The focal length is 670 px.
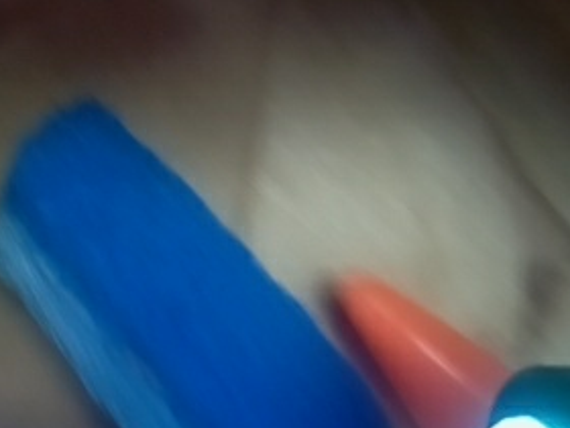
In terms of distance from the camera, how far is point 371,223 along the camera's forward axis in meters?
0.118

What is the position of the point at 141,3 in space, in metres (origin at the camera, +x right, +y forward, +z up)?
(-0.025, 0.116, 0.037)

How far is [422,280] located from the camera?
0.386 ft

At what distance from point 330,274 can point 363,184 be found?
0.017 m

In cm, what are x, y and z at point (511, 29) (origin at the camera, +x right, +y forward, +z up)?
(4.2, 12.8, 3.4)

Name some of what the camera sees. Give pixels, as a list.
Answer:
- small rectangular bright-blue sponge block [190, 349]

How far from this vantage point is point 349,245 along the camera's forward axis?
0.382 ft

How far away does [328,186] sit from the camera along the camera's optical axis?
0.118m

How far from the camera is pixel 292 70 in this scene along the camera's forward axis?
11.9 cm

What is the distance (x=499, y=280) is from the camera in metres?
0.120

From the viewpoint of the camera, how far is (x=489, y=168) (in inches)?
4.85

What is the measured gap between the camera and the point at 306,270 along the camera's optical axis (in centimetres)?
11.4

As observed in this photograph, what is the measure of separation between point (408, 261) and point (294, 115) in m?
0.032
